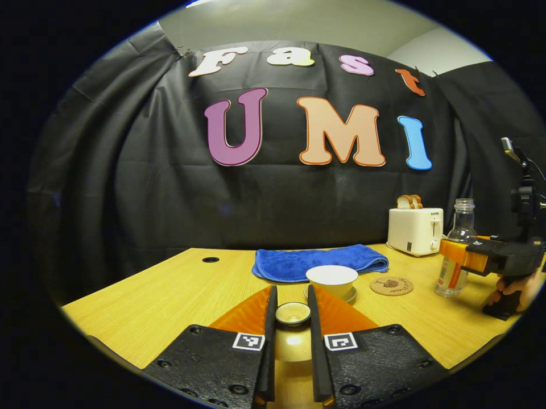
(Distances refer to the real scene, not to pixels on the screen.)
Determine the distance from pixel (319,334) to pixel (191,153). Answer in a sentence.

distance from pixel (319,334) to pixel (191,153) is roughly 70.8 centimetres

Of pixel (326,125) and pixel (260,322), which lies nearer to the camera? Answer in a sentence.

The nearer to the camera, of pixel (326,125) and pixel (260,322), is pixel (260,322).

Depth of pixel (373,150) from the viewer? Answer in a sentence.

The picture puts pixel (373,150) at a depth of 56.6 centimetres.

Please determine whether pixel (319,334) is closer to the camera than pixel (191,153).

yep

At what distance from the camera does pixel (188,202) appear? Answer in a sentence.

Pixel (188,202) lies at roughly 62.5 centimetres from the camera.

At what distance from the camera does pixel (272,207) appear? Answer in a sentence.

The range from the camera to pixel (272,207) is 61.7 centimetres.

